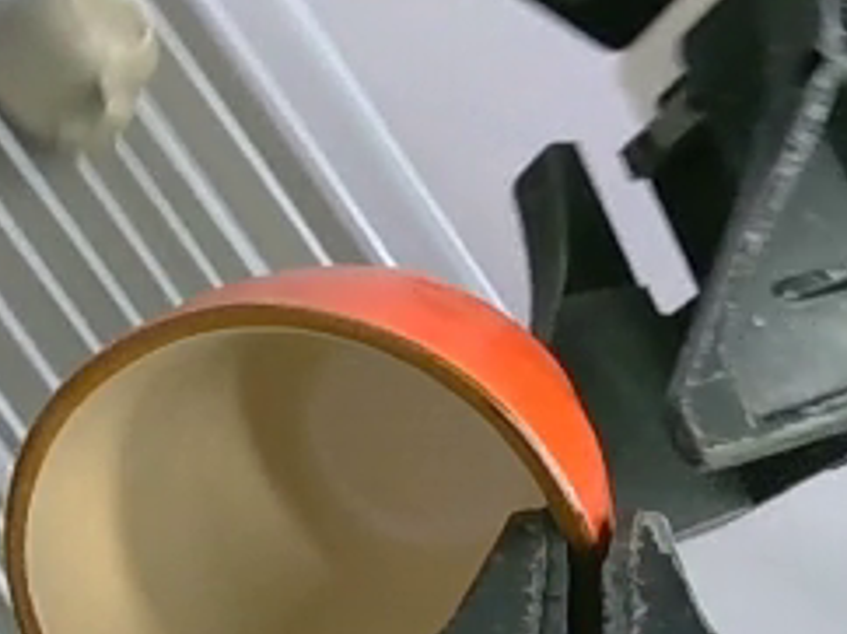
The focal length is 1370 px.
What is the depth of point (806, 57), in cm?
24.8
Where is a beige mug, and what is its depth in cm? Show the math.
Position in the image: (75, 54)
Edge pixels: (5, 121), (150, 5)
Apparent size = √((150 − 5)² + (121 − 5)²) = 186 px
Physical size ≈ 8.3 cm
Distance from the camera = focal length × physical size ÷ apparent size = 1370 × 8.3 ÷ 186 = 61.1 cm
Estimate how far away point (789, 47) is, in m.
0.253
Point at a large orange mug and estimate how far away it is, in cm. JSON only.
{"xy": [281, 541], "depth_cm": 17.0}
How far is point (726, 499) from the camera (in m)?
0.309
